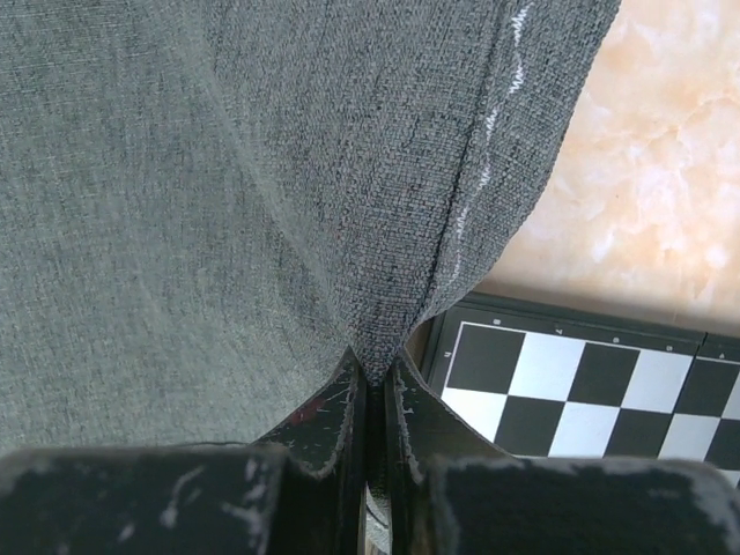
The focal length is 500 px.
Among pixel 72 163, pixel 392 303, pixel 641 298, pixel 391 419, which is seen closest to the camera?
pixel 391 419

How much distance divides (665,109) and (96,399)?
0.319m

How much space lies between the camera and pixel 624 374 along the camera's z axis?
0.883 feet

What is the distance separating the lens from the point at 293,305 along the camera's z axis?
223 mm

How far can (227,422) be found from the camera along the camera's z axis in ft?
0.822

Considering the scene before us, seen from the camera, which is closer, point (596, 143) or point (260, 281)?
point (260, 281)

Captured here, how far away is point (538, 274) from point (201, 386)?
18.2 cm

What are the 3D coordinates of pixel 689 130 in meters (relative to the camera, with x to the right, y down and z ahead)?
(0.171, -0.079, 0.258)

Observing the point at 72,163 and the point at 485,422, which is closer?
the point at 72,163

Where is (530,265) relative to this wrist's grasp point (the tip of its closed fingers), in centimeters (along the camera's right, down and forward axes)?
(8.3, -2.8, 11.5)

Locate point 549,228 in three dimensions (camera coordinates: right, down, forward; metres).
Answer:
(0.095, -0.026, 0.260)

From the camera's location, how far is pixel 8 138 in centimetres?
21.0

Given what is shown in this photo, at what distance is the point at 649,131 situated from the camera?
0.254 m

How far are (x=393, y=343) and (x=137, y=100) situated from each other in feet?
0.518

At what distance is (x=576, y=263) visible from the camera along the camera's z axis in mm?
268

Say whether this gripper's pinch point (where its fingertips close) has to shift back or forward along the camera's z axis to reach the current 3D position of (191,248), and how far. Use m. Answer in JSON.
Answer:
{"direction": "forward", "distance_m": 0.075}

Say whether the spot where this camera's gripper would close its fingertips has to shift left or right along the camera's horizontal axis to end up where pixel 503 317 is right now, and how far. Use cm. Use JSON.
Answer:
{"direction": "right", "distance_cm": 6.4}

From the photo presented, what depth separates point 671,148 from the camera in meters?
0.259

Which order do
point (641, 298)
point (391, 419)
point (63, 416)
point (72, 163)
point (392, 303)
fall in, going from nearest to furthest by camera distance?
point (391, 419) → point (392, 303) → point (72, 163) → point (63, 416) → point (641, 298)

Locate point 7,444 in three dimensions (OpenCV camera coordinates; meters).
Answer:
(-0.168, 0.078, 0.237)

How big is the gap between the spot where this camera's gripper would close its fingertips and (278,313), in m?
0.089

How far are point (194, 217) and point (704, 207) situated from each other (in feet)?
0.886

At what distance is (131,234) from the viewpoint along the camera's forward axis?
0.226 metres

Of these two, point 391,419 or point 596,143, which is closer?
point 391,419

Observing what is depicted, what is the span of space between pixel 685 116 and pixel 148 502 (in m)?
0.304

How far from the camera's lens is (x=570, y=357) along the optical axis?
10.25 inches

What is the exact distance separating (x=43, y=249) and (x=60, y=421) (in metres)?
0.081
